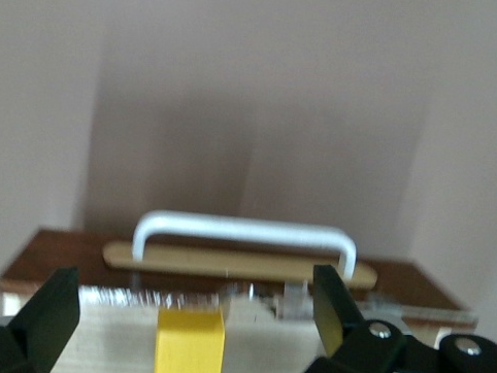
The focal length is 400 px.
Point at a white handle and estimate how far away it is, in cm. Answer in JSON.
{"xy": [315, 237], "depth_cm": 29.5}
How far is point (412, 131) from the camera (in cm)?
43.4
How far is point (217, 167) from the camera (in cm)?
42.7
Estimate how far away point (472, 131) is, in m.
0.440
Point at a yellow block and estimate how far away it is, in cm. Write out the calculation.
Position in the image: (191, 335)
Endpoints: (156, 341), (224, 341)
Apparent size = 224 − 156 = 68 px
True size ≈ 4.7 cm
Depth = focal length × true size / apparent size = 400 × 4.7 / 68 = 27.6 cm
